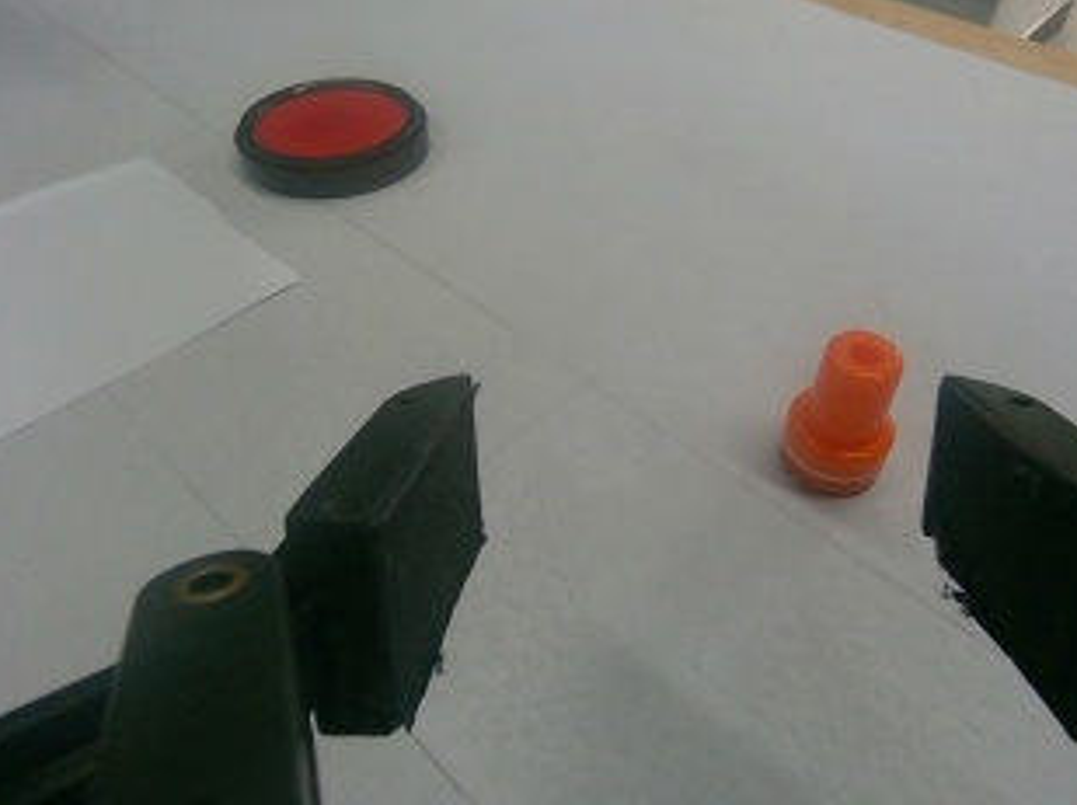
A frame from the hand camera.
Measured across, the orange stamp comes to 2.4 cm.
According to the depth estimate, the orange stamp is 17.3 cm from the camera.
